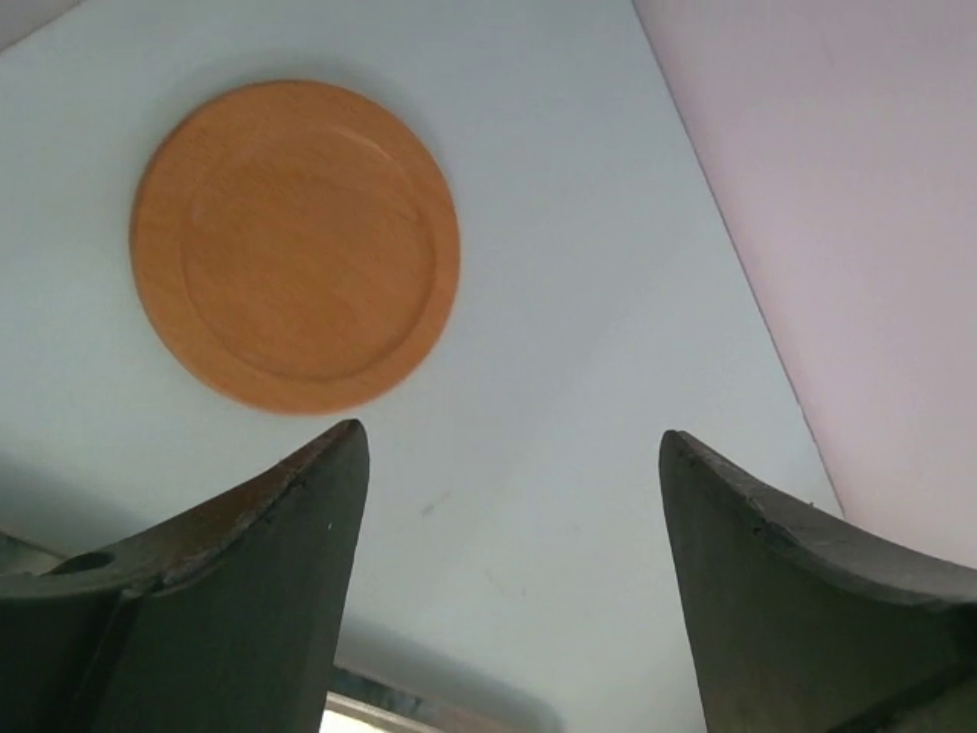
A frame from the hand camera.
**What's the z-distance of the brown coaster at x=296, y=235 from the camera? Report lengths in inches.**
7.2 inches.

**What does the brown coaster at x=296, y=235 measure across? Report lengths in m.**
I'd put it at 0.091 meters.

